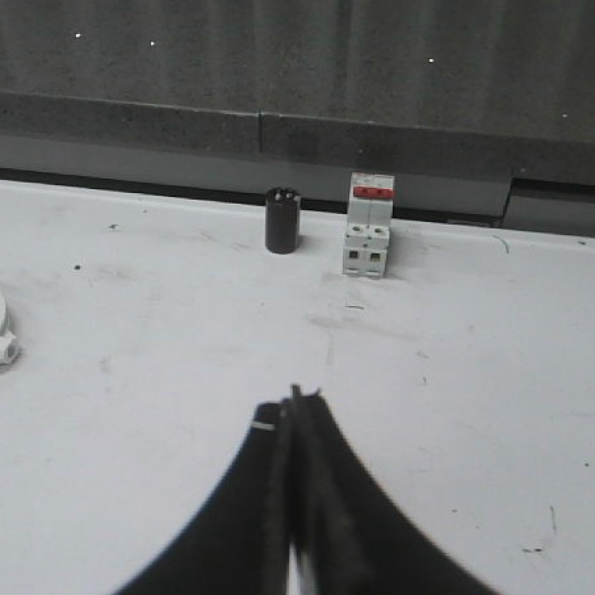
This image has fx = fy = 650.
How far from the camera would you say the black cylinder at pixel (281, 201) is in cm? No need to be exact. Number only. 53
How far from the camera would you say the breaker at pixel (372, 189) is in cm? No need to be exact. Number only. 51
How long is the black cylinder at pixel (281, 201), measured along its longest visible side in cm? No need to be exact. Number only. 6
